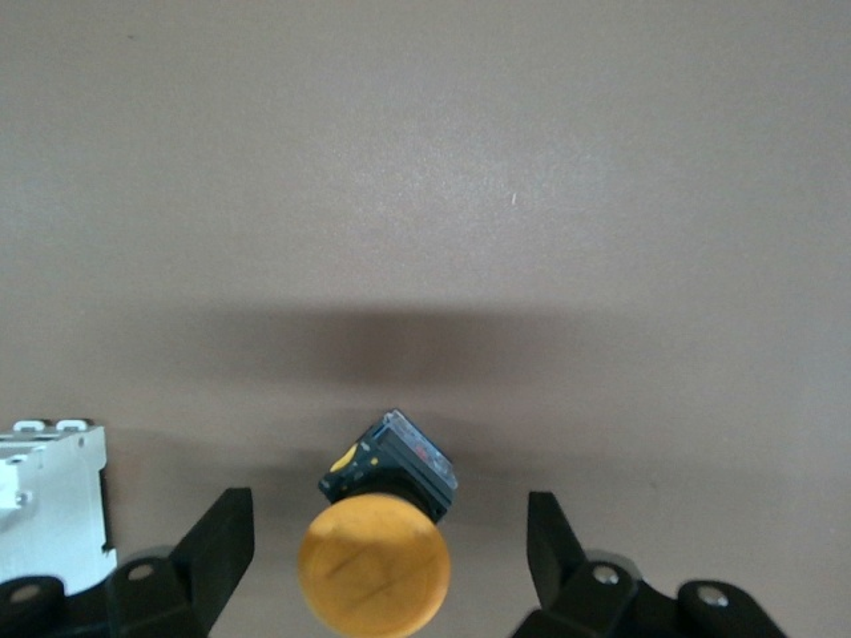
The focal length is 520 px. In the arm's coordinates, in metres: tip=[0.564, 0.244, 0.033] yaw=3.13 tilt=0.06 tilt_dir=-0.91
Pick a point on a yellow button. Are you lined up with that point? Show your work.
Yellow button: at (375, 560)
Spot straight below the gripper: (394, 508)
Gap right in the image ≈ -0.002 m
Gap up in the image ≈ 0.004 m
Image right, in the arm's axes = (cos(yaw), sin(yaw)) = (cos(3.13), sin(3.13)) = (-1.000, 0.012)
Image up, in the arm's axes = (-sin(yaw), cos(yaw)) = (-0.012, -1.000)
Move = gap right * image right + gap up * image up = -0.002 * (-1.000, 0.012) + 0.004 * (-0.012, -1.000) = (0.002, -0.004) m
New position = tip + move = (0.564, 0.244) + (0.002, -0.004) = (0.566, 0.240) m
Length of the move = sqrt(0.002^2 + (-0.004)^2) = 0.004 m
Lined up (within 0.02 m)? 0.004 < 0.02, so yes
